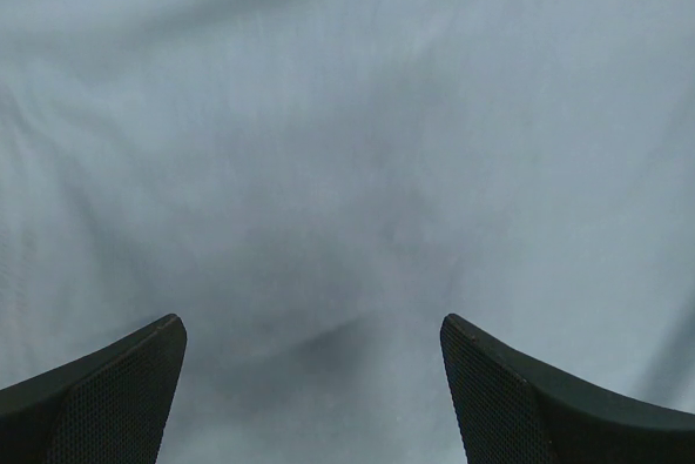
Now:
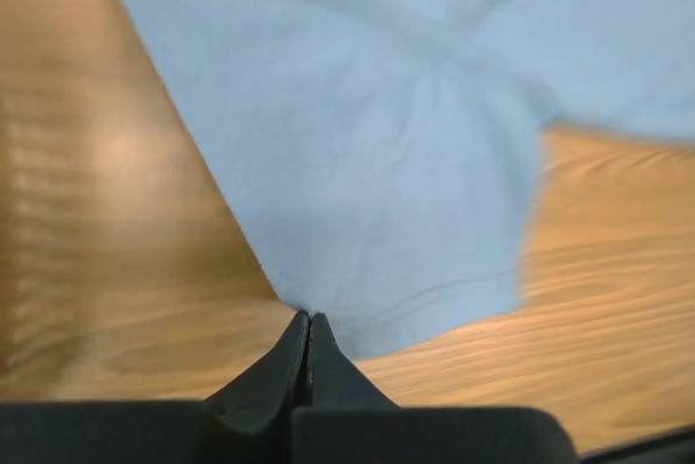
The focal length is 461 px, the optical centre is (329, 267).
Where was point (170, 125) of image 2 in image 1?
out of view
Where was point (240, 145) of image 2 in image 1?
out of view
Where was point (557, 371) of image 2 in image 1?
out of view
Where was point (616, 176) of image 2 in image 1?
out of view
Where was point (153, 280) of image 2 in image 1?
out of view
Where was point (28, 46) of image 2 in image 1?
out of view
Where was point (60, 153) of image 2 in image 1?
out of view
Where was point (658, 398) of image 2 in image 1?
out of view
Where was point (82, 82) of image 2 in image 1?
out of view
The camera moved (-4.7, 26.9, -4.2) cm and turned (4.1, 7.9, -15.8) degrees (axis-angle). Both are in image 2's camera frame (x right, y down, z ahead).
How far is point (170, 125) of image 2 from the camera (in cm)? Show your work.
Match in image 1: out of view, so can't triangulate
Estimated depth ≈ 21.5 cm
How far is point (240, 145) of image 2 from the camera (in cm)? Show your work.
Match in image 1: out of view, so can't triangulate
Estimated depth ≈ 21.9 cm
